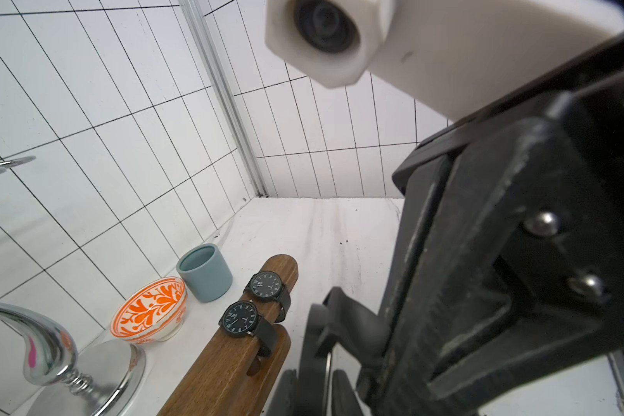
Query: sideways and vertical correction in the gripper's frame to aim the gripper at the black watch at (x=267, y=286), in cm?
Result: 5.1 cm to the left; 10.7 cm down.
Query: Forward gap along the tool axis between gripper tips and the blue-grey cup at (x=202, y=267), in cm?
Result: 30.0 cm.
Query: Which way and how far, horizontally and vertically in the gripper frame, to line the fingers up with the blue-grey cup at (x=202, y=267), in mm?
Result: 177 mm to the left; 153 mm down.
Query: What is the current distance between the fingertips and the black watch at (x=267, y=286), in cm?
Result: 22.4 cm.
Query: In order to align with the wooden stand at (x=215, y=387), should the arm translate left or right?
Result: Left.
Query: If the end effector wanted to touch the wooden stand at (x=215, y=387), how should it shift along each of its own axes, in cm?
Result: 8.6 cm to the left; 13.7 cm down; 9.2 cm forward.
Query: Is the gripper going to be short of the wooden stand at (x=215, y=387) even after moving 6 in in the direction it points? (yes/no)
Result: No.
